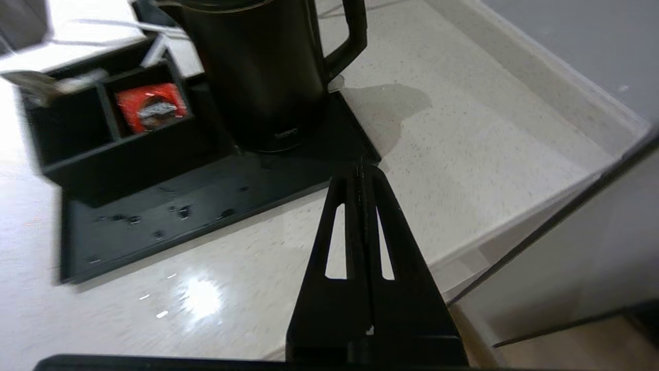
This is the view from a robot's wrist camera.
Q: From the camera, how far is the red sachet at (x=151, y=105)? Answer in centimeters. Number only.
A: 38.5
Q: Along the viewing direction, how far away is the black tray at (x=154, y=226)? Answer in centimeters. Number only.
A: 36.1
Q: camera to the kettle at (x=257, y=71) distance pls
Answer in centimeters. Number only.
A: 30.9
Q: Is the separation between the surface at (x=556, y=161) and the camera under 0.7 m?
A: Yes.
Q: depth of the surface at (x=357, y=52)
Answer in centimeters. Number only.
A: 38.4
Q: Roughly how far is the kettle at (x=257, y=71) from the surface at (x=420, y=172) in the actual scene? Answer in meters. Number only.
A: 0.210
